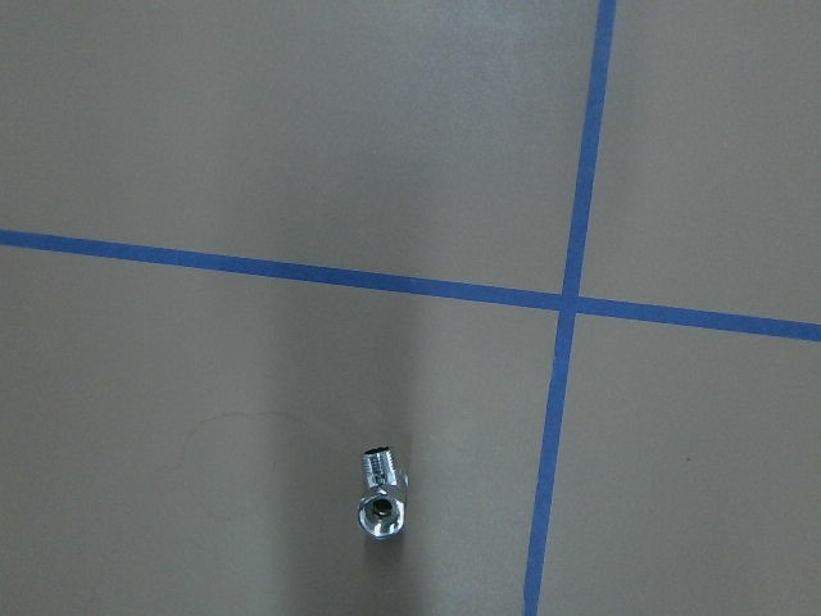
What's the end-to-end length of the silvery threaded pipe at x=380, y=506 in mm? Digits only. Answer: 48
